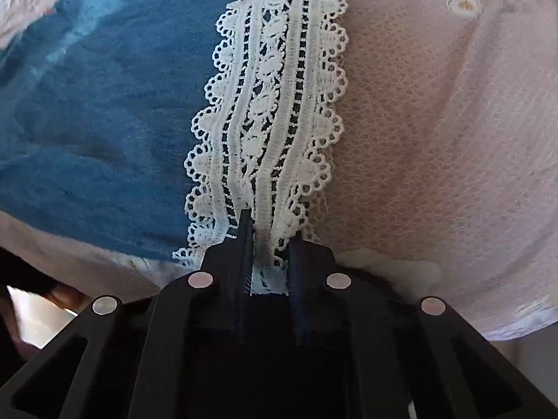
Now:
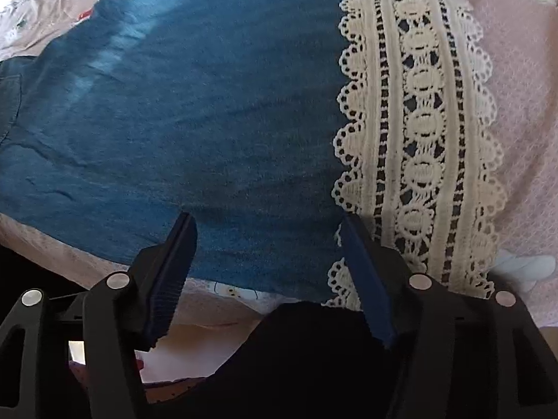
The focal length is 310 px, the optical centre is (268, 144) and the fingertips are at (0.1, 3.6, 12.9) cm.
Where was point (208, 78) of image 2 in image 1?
[120, 69]
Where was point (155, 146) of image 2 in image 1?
[78, 124]
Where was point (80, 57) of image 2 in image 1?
[36, 49]
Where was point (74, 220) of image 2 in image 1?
[13, 190]
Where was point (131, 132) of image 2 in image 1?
[64, 112]
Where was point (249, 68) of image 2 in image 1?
[150, 62]
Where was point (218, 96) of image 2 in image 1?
[123, 83]
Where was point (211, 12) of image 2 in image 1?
[139, 16]
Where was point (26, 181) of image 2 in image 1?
out of view
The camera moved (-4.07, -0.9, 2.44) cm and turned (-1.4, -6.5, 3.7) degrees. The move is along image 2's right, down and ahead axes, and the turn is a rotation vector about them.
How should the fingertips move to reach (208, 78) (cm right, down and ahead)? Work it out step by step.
Same point in image 1: (120, 69)
Lens distortion: too large to triangulate
Depth ≈ 16.0 cm
Right of the camera = (x − centre x) × depth / focal length = (208 − 268) × 16.0 / 310 = -3.1 cm
Down from the camera = (y − centre y) × depth / focal length = (78 − 144) × 16.0 / 310 = -3.4 cm
Offset = (right, down, depth) − fingertips = (-3.1, -3.4, 16.0) − (0.1, 3.6, 12.9) = (-3.2, -7.0, 3.1) cm
Between the fingers? no
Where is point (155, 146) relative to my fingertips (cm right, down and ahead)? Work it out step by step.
Same point in image 1: (78, 124)
Lens distortion: too large to triangulate
Depth ≈ 15.6 cm
Right of the camera ≈ -6.0 cm
Down from the camera ≈ 0.1 cm
Offset = (right, down, depth) − fingertips = (-6.0, 0.1, 15.6) − (0.1, 3.6, 12.9) = (-6.1, -3.5, 2.7) cm
Between the fingers? no
